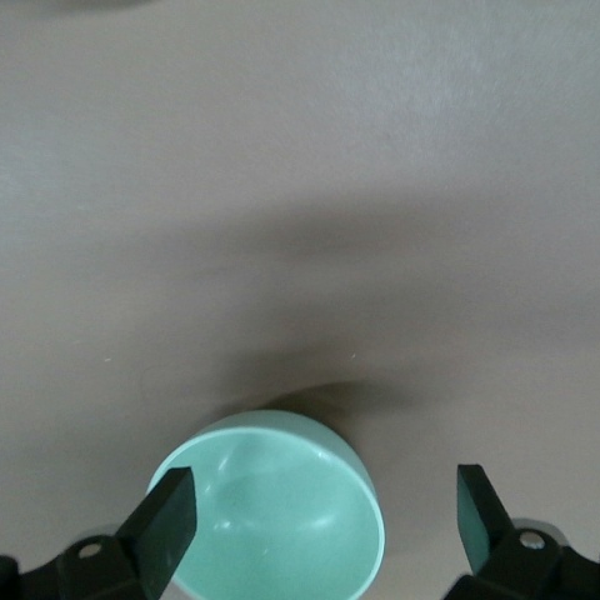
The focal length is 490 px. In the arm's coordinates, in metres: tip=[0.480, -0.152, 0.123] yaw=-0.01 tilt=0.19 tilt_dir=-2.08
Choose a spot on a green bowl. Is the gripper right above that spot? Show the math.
Green bowl: pixel (273, 514)
Where the gripper would land: (357, 343)
Error right in the picture ≈ -0.057 m
Error up in the picture ≈ -0.119 m
Picture right, in the arm's axes = (cos(yaw), sin(yaw)) = (cos(-0.01), sin(-0.01)) = (1.000, -0.010)
Picture up, in the arm's axes = (-sin(yaw), cos(yaw)) = (0.010, 1.000)
Move = error right × picture right + error up × picture up = -0.057 × (1.000, -0.010) + (-0.119) × (0.010, 1.000) = (-0.058, -0.118) m
Target = tip + move = (0.480, -0.152) + (-0.058, -0.118) = (0.422, -0.270) m
Length of the move = √((-0.058)² + (-0.118)²) = 0.131 m
Lined up (within 0.02 m)? 0.131 ≥ 0.02, so no
